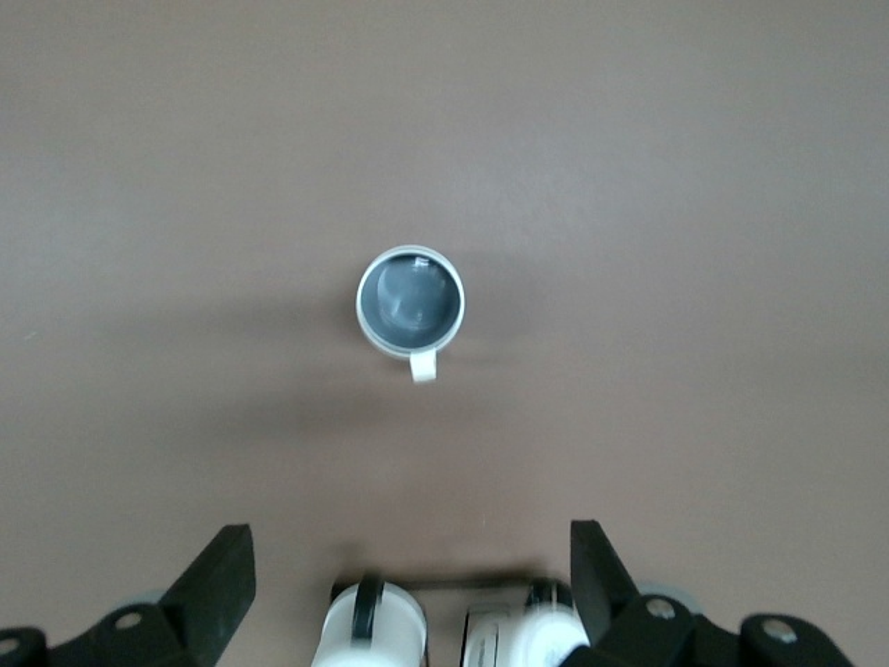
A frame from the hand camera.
From this photo, how wide is the cup seen at [411, 299]? Reply in plain English.
Answer:
Side to side, the width of the cup seen at [411, 299] is about 8.9 centimeters.
How far from the camera would you say the cup seen at [411, 299] is? Reply in plain English.
Answer:
The distance between the camera and the cup seen at [411, 299] comes out to 49.4 centimeters.
